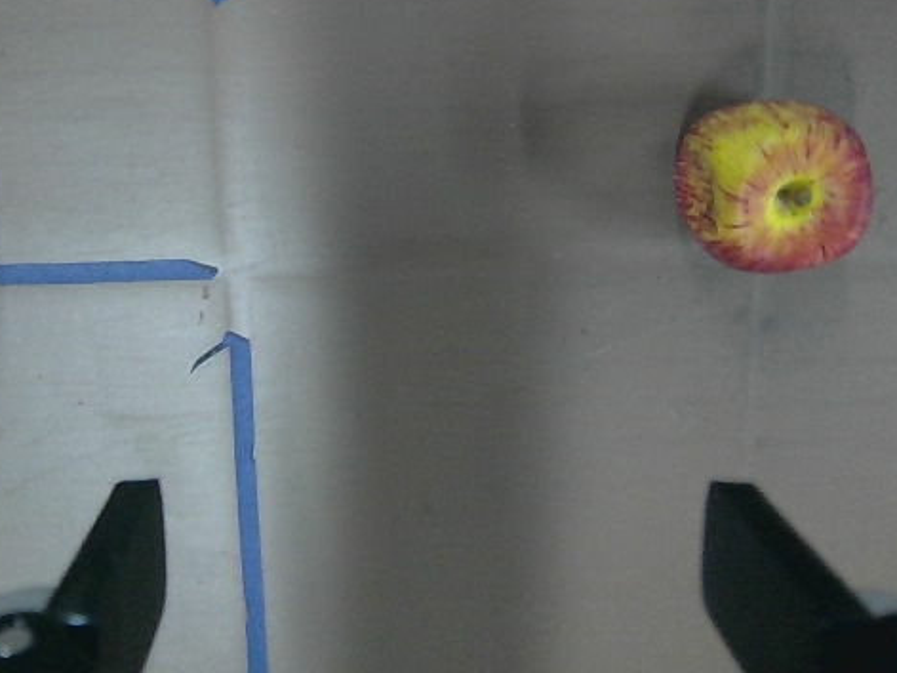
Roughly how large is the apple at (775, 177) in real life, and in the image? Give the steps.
Real size ≈ 6.6 cm
Opposite edges: (775, 101), (775, 271)
Apparent size = 271 − 101 = 170 px
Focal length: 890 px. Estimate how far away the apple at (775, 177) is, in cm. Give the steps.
Depth = focal length × real size / apparent size = 890 × 6.6 / 170 = 34.6 cm
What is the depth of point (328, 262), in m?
0.405
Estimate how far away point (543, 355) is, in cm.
41.2
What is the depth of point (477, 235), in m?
0.401
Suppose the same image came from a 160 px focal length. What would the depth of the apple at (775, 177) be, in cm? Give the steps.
Depth = focal length × real size / apparent size = 160 × 6.6 / 170 = 6.2 cm
